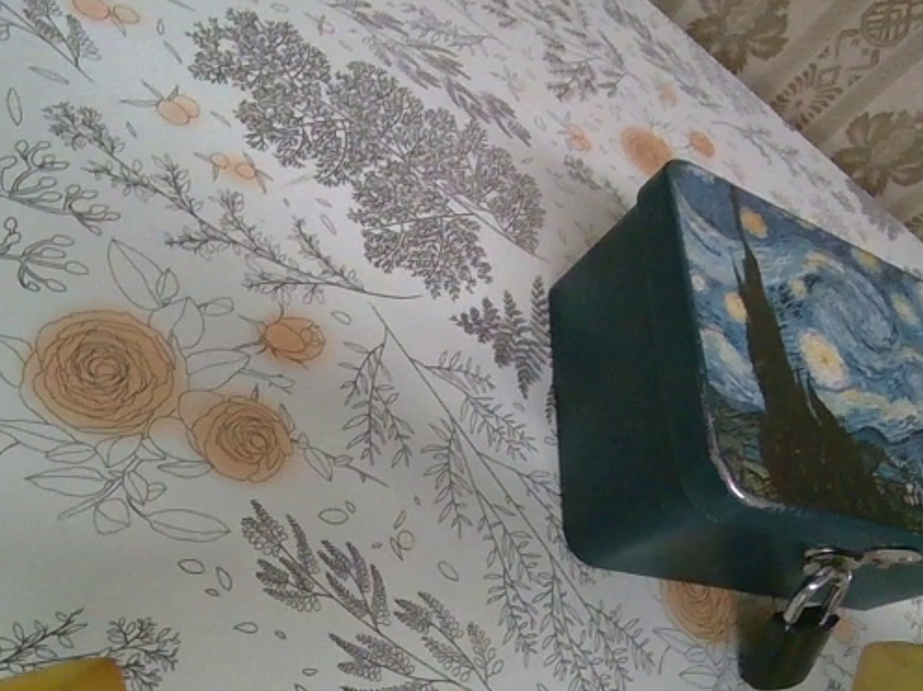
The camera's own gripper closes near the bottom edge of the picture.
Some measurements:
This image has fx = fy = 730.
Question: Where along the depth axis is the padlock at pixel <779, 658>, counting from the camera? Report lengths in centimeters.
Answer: approx. 25.4 cm

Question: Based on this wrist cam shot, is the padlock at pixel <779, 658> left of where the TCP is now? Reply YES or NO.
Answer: NO

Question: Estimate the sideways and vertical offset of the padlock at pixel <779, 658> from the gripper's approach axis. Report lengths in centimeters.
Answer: 10.5 cm to the right and 11.4 cm down

